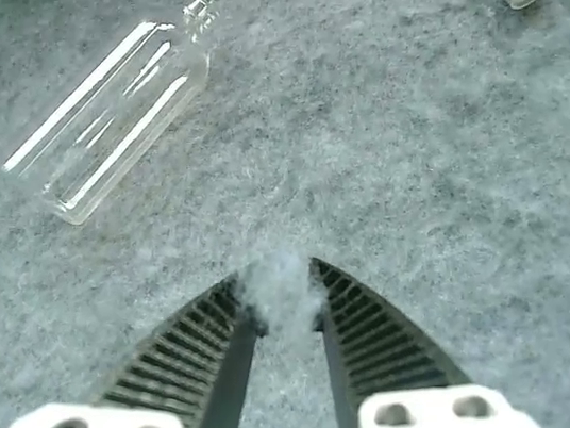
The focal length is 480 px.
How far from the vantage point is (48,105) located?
0.24 meters

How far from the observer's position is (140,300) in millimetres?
193

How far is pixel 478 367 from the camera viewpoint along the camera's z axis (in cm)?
15.8

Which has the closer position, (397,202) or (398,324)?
(398,324)

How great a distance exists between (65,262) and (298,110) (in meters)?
0.12

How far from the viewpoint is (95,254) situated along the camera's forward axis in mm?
205

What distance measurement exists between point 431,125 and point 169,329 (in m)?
0.14

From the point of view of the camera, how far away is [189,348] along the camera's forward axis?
99 mm

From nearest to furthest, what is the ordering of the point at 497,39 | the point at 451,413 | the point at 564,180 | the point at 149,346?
the point at 451,413 < the point at 149,346 < the point at 564,180 < the point at 497,39

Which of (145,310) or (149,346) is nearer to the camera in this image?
(149,346)

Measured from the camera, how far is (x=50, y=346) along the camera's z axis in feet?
0.64

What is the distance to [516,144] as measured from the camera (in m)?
0.18

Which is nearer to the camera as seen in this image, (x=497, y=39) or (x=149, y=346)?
(x=149, y=346)

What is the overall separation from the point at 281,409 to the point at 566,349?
95 millimetres

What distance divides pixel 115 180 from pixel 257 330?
12.6 cm

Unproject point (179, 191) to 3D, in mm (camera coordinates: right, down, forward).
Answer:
(-46, -10, 207)

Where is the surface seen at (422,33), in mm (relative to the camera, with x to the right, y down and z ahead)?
(60, -79, 207)

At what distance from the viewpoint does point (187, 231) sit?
0.653 ft

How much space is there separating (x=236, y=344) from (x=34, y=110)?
7.69 inches

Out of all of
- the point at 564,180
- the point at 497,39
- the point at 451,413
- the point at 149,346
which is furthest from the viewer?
the point at 497,39

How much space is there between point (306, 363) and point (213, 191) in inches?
3.14

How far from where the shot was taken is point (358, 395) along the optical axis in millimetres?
86

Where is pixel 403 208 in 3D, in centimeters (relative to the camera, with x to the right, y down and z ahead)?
(4.5, -0.2, 18.2)
